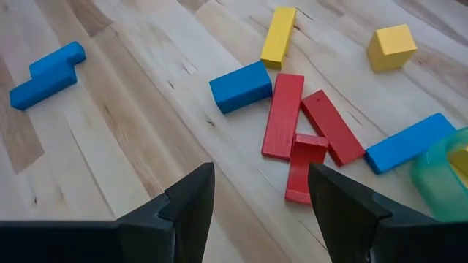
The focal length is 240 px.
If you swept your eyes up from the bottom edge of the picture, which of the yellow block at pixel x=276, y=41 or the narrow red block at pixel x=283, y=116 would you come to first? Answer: the narrow red block
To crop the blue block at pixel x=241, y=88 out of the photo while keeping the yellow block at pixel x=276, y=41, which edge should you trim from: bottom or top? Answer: bottom
